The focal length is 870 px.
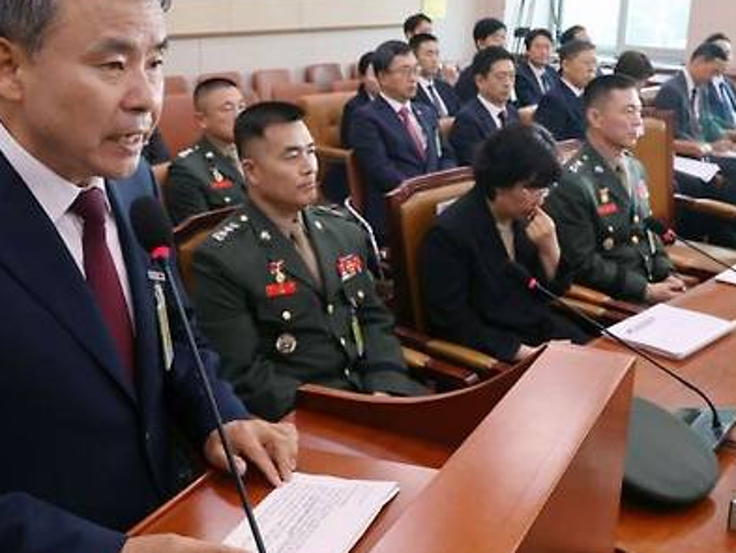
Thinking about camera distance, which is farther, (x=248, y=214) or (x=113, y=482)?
(x=248, y=214)

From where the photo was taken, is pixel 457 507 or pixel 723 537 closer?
pixel 457 507

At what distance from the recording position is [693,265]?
3147mm

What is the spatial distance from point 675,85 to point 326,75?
2432mm

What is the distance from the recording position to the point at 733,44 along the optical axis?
22.5 ft

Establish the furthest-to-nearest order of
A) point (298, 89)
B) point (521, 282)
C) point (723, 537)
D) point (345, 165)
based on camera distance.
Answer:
point (298, 89) > point (345, 165) > point (521, 282) > point (723, 537)

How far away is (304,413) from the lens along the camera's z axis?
1.10 m

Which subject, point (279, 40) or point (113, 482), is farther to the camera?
point (279, 40)

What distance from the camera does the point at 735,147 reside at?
16.1ft

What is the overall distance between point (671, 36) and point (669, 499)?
7.20m

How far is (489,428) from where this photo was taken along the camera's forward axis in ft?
2.48

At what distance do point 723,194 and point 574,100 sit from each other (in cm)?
113

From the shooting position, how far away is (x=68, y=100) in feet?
2.70

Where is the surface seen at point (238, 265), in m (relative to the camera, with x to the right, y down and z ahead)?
(-0.28, -0.03, 1.91)

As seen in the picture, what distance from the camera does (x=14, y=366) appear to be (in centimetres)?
84

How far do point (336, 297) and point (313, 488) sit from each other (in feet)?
3.86

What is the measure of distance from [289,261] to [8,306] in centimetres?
116

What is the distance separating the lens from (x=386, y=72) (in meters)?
4.22

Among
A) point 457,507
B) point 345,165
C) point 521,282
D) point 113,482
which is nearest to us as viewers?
point 457,507

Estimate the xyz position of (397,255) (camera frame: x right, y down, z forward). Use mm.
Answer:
(81, -56, 2329)

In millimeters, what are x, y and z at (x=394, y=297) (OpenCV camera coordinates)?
(73, 56, 2399)

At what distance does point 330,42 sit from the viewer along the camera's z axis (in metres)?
6.35

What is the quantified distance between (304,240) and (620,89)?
52.9 inches
